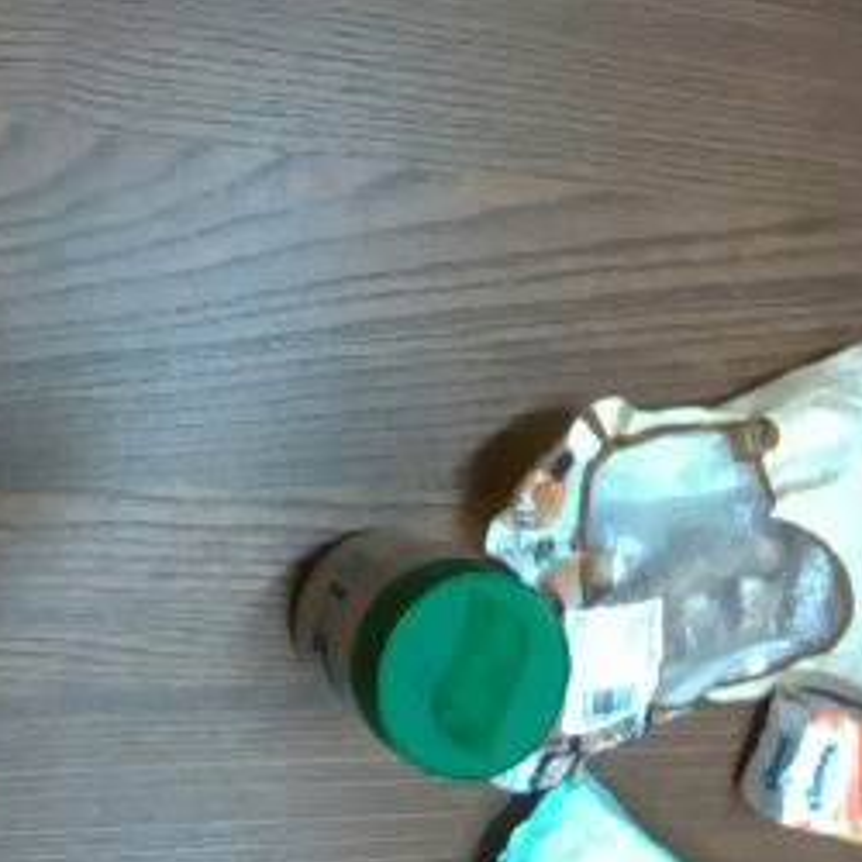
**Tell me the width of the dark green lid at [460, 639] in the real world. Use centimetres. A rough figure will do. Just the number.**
7

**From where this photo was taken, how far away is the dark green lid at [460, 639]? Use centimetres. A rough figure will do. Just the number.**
34

